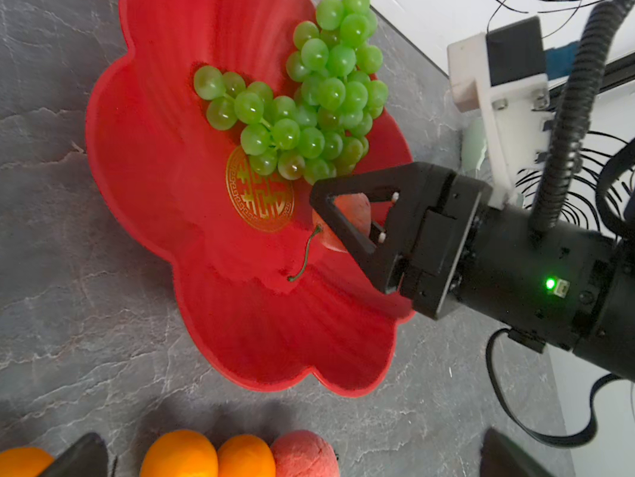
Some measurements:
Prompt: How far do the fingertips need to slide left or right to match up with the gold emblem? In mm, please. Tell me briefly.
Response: About 22 millimeters to the left.

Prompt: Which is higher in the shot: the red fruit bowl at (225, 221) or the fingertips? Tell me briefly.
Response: The red fruit bowl at (225, 221) is higher in the shot.

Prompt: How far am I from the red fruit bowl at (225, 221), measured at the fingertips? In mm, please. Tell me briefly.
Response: 163 millimeters away.

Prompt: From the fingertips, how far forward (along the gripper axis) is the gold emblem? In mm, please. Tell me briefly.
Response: Estimated 186 millimeters.

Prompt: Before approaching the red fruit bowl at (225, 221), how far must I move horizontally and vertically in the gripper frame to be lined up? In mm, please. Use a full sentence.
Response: It's 42 millimeters to the left and 24 millimeters down in the gripper's frame.

